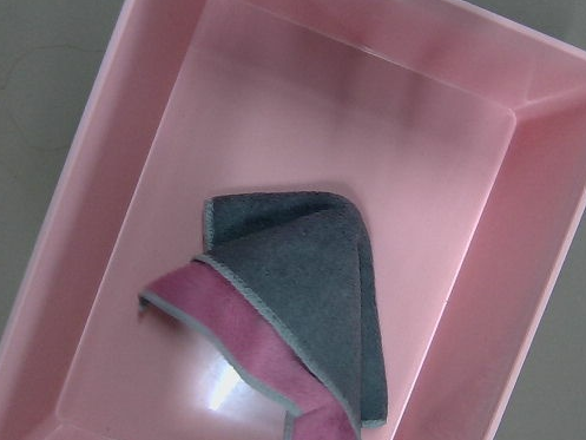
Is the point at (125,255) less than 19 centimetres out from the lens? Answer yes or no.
No
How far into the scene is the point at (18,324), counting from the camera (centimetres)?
27.0 centimetres
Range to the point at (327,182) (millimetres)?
368 millimetres
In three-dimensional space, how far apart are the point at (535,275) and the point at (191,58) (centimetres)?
24.9 centimetres
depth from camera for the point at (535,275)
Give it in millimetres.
286 millimetres
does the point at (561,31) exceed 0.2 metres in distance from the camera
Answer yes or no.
Yes
